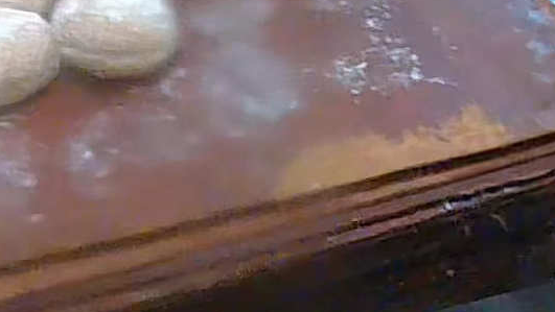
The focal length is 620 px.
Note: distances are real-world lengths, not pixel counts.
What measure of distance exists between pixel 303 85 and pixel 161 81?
10.1cm

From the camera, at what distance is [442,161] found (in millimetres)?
382

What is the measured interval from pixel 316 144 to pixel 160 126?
105mm

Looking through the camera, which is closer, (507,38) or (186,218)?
(186,218)

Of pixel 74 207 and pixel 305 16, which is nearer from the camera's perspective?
pixel 74 207

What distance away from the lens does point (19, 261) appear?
0.360 meters

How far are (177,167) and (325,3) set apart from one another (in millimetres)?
194

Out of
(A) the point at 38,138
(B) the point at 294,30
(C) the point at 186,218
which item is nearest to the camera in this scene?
(C) the point at 186,218

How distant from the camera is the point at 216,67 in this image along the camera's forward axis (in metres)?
0.457

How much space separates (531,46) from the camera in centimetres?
45.0

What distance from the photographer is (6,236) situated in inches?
14.42

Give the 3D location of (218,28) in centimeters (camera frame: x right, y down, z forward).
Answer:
(-4.4, -9.8, 48.7)

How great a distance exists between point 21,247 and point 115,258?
0.163 feet

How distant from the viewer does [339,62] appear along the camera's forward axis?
0.447 m

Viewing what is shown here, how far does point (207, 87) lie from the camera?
1.457 feet

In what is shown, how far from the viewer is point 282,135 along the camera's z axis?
1.341 ft

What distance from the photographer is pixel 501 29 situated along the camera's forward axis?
18.37 inches

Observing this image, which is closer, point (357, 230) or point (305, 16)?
point (357, 230)

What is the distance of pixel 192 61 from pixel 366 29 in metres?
0.132

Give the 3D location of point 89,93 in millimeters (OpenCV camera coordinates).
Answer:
(-127, -43, 445)

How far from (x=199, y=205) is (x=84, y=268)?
2.84 inches

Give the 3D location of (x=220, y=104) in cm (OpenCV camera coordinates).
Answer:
(-3.8, -3.5, 43.2)

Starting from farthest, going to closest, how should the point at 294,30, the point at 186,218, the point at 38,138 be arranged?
1. the point at 294,30
2. the point at 38,138
3. the point at 186,218
